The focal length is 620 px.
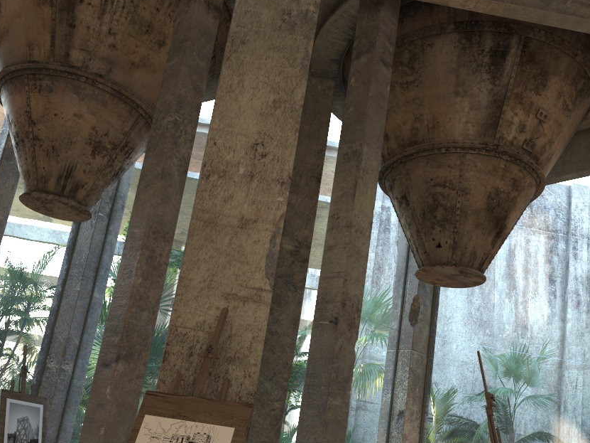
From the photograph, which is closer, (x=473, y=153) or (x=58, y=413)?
(x=473, y=153)

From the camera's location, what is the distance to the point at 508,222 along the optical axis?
24.2 feet

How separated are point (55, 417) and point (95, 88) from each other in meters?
4.85

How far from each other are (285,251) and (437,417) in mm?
42539

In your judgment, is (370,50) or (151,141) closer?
(151,141)

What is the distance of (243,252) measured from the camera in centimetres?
417

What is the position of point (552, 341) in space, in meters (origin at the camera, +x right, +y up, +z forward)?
(20.51, -9.56, 49.51)

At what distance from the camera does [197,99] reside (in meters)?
6.33

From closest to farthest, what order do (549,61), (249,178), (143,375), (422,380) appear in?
1. (249,178)
2. (143,375)
3. (549,61)
4. (422,380)

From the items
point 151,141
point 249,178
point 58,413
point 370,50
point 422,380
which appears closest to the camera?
point 249,178

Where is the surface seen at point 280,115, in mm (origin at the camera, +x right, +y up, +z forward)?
(-103, 743, 4556)

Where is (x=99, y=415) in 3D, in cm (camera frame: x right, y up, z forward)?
(-165, -163, 506)

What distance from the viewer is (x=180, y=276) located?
160 inches

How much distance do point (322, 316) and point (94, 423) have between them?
2.20 meters

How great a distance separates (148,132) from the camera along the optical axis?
7.63 meters

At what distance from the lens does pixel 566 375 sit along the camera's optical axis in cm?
4717

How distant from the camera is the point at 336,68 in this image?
28.3ft

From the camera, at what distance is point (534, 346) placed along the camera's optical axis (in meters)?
49.8

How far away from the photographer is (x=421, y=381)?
9.63m

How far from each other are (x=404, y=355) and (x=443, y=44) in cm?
472

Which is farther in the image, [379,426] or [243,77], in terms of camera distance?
[379,426]

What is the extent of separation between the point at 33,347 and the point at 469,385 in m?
32.2

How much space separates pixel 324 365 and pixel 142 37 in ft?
13.6
